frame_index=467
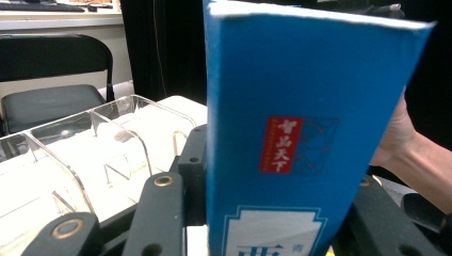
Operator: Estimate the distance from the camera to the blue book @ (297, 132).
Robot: ~5.2 centimetres
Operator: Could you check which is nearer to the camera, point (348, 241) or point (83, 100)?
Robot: Point (348, 241)
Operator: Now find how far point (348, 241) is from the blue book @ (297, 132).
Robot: ~4.0 centimetres
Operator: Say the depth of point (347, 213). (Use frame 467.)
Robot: ~6.6 centimetres
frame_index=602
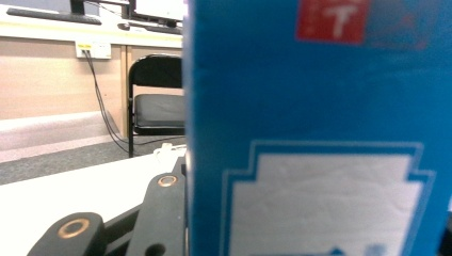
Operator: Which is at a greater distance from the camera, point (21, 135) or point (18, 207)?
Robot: Point (21, 135)
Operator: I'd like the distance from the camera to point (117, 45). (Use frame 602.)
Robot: ~130.6 centimetres
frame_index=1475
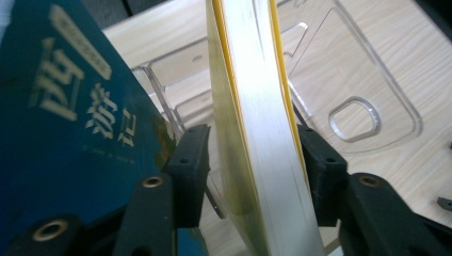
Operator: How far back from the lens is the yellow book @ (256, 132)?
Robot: ~7.3 centimetres
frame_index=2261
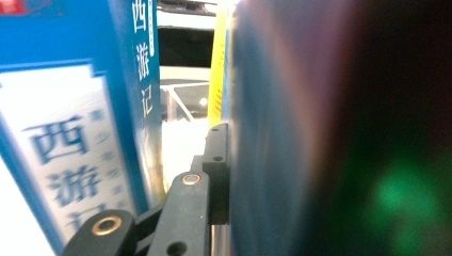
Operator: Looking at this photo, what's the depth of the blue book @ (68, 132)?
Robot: ~5.4 centimetres
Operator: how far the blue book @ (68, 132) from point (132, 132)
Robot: ~1.5 centimetres
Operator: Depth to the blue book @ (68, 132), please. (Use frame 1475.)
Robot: ~9.0 centimetres
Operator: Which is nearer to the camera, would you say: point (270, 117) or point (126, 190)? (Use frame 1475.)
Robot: Point (270, 117)
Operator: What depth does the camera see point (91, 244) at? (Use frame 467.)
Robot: ~5.7 centimetres
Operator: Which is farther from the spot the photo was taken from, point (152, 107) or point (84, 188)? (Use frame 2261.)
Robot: Point (152, 107)
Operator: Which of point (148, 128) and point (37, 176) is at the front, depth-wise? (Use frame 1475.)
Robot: Point (37, 176)
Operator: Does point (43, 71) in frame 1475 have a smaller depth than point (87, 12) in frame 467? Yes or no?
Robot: Yes
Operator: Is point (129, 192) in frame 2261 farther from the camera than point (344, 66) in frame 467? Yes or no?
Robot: Yes
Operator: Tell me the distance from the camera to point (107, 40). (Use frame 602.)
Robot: ~126.3 centimetres
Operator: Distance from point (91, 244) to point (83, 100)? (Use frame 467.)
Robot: ~126.7 centimetres
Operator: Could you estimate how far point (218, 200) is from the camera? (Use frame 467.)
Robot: ~6.2 centimetres
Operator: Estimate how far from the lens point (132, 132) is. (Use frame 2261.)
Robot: ~6.4 centimetres
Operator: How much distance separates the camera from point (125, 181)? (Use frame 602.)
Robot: ~44.9 centimetres
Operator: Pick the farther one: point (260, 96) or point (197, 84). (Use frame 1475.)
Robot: Point (197, 84)
